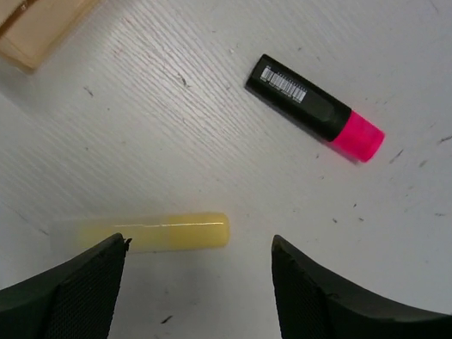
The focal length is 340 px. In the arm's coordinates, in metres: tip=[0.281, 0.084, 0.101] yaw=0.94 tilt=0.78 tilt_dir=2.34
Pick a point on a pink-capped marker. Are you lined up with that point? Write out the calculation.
Pink-capped marker: pixel (295, 96)
Going straight down, the gripper lands at: (181, 213)
Error right in the image ≈ 0.075 m
Error up in the image ≈ 0.079 m
Image right, in the arm's axes = (cos(yaw), sin(yaw)) = (cos(0.94), sin(0.94)) = (0.590, 0.808)
Image up, in the arm's axes = (-sin(yaw), cos(yaw)) = (-0.808, 0.590)
Move = error right · image right + error up · image up = 0.075 · (0.590, 0.808) + 0.079 · (-0.808, 0.590) = (-0.020, 0.107) m
New position = tip + move = (0.281, 0.084) + (-0.020, 0.107) = (0.261, 0.191) m
Distance to move = √((-0.020)² + 0.107²) = 0.109 m
Lined up (within 0.02 m)? 0.109 ≥ 0.02, so no
